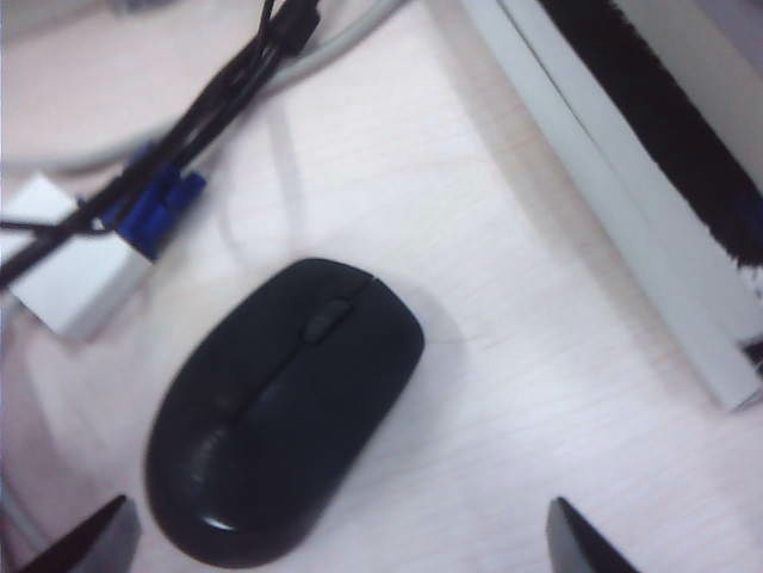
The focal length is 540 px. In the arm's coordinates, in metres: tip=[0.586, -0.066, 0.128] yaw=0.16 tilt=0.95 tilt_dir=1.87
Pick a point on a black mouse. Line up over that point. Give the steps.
Black mouse: at (268, 412)
Spot straight below the gripper: (406, 521)
Error right in the picture ≈ -0.034 m
Error up in the picture ≈ 0.026 m
Picture right, in the arm's axes = (cos(yaw), sin(yaw)) = (cos(0.16), sin(0.16)) = (0.987, 0.159)
Picture up, in the arm's axes = (-sin(yaw), cos(yaw)) = (-0.159, 0.987)
Move = error right * picture right + error up * picture up = -0.034 * (0.987, 0.159) + 0.026 * (-0.159, 0.987) = (-0.038, 0.020) m
New position = tip + move = (0.586, -0.066) + (-0.038, 0.020) = (0.548, -0.046) m
Length of the move = sqrt((-0.038)^2 + 0.020^2) = 0.043 m
Lined up already (within 0.02 m)? 0.043 >= 0.02, so no
